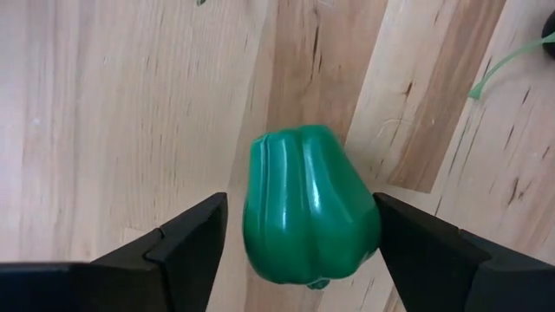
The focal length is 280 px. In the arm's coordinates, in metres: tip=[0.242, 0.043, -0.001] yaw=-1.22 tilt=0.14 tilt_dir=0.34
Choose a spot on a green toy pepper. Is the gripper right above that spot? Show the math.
Green toy pepper: at (308, 212)
Going straight down, the gripper lands at: (305, 207)
Offset right in the picture ≈ -0.001 m
Offset up in the picture ≈ 0.008 m
Picture right, in the arm's axes = (cos(yaw), sin(yaw)) = (cos(-1.22), sin(-1.22)) = (0.344, -0.939)
Picture up, in the arm's axes = (-sin(yaw), cos(yaw)) = (0.939, 0.344)
Move = offset right × picture right + offset up × picture up = -0.001 × (0.344, -0.939) + 0.008 × (0.939, 0.344) = (0.007, 0.004) m
New position = tip + move = (0.242, 0.043) + (0.007, 0.004) = (0.249, 0.047) m
Distance to move = √(0.007² + 0.004²) = 0.008 m
Lined up (within 0.02 m)? 0.008 < 0.02, so yes
